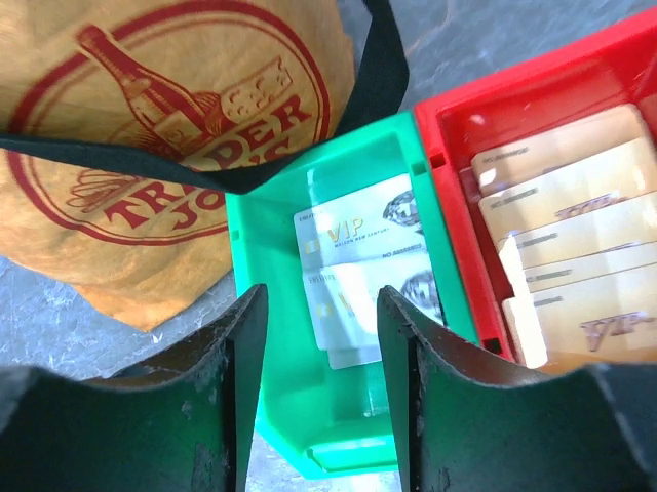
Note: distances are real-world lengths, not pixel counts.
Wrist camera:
Question: How far is it from point [494, 145] over to point [209, 218]?
Answer: Straight-line distance, point [494, 145] to point [209, 218]: 7.3 inches.

Question: How far is it from point [650, 110] over to point [54, 288]?
Answer: Straight-line distance, point [650, 110] to point [54, 288]: 20.6 inches.

Question: How far is it from point [571, 259] over to point [309, 451]?
Answer: Straight-line distance, point [571, 259] to point [309, 451]: 7.0 inches.

Question: Work out how far point [511, 343] is from the camera's viewpoint.
Answer: In this image, the depth of point [511, 343] is roughly 8.7 inches.

